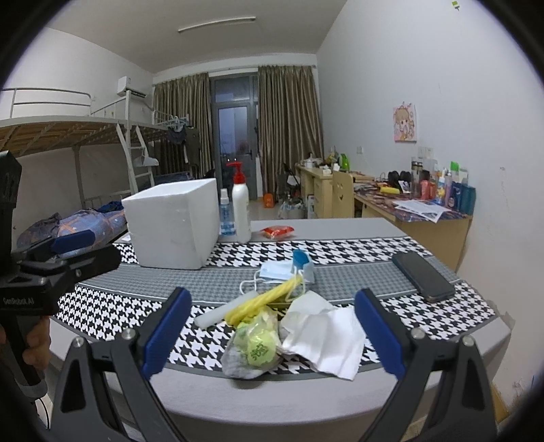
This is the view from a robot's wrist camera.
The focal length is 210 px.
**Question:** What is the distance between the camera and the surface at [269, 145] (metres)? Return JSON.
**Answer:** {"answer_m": 3.64}

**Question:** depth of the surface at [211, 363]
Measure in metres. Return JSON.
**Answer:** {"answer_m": 0.20}

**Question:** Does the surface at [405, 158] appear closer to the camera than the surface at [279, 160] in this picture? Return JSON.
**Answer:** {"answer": true}

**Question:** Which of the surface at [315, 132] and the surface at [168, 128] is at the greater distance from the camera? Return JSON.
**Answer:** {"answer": "surface at [315, 132]"}

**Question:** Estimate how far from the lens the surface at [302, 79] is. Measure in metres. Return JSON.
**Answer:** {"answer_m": 3.18}

